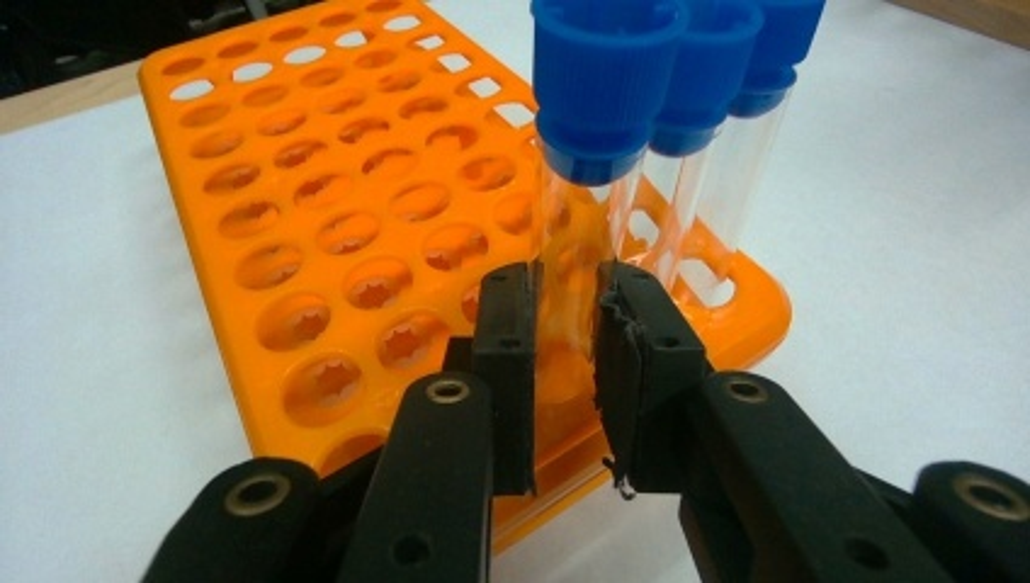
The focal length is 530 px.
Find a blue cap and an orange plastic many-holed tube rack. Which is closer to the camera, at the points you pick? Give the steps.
Blue cap: at (603, 40), depth ≈ 4.9 cm
Orange plastic many-holed tube rack: at (341, 120), depth ≈ 18.3 cm
Comparison: 4.9 < 18.3
Closer to the camera: blue cap
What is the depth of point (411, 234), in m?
0.145
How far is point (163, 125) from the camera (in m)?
0.188
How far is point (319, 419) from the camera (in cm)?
11.4
